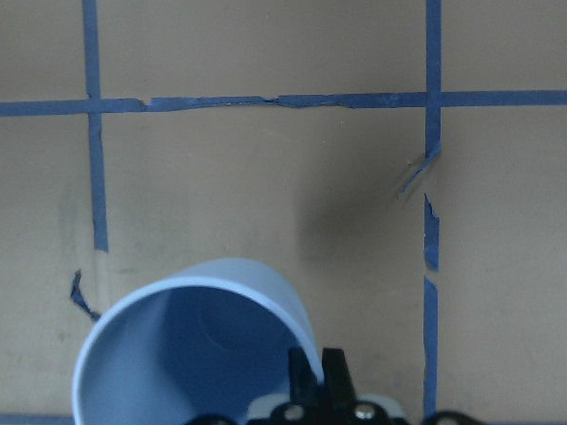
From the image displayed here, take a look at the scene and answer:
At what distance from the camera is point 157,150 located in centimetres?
31.3

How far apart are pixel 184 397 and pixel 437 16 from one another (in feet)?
0.907

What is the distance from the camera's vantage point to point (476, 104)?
0.296 meters

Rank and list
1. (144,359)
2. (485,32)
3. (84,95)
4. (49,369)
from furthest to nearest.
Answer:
(49,369) → (84,95) → (485,32) → (144,359)

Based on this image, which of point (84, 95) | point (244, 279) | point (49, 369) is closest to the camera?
point (244, 279)

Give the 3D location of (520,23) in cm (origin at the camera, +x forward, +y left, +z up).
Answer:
(29.0, -15.7, 12.5)

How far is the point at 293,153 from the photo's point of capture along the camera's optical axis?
307 millimetres

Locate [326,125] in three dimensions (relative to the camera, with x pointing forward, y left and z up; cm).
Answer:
(30.4, -2.9, 6.0)

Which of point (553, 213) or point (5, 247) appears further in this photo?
point (5, 247)

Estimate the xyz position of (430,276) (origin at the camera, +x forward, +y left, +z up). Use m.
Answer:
(0.310, -0.103, -0.045)

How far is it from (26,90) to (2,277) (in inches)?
5.43

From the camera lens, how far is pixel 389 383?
1.048ft

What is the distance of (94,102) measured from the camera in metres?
0.312

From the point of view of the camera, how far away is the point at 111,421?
0.161m

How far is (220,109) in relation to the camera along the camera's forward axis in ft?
1.009

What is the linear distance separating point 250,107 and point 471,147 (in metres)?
0.153

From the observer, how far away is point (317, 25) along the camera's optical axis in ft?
0.978

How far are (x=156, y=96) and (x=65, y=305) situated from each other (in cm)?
16.8

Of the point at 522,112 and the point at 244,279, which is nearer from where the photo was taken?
the point at 244,279

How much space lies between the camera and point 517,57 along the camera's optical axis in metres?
0.292

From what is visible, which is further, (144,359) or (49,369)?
(49,369)

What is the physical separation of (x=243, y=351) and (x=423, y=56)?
221mm

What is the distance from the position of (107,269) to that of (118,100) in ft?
0.400
